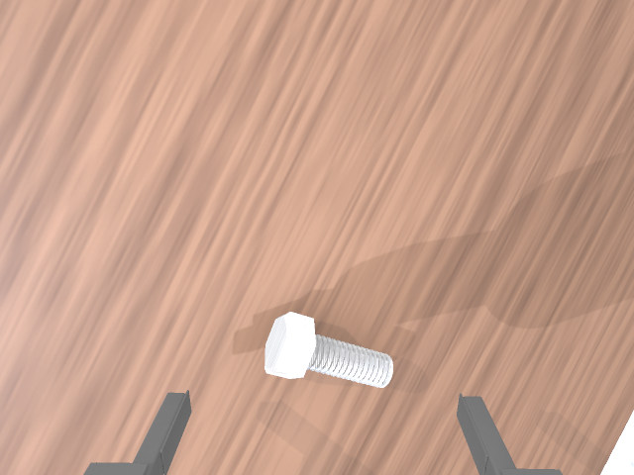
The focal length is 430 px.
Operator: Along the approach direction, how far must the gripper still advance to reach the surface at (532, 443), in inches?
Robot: That'd be 3in.
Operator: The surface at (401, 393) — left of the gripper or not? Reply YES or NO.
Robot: NO
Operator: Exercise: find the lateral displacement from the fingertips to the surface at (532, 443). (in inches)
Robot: Looks like 5in to the right.
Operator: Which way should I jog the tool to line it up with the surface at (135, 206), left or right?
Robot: Left, no doubt.
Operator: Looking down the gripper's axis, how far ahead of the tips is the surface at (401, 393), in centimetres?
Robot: The surface at (401, 393): 5cm.
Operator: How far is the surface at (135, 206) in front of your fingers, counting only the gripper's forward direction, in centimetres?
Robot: I'd say 3cm.
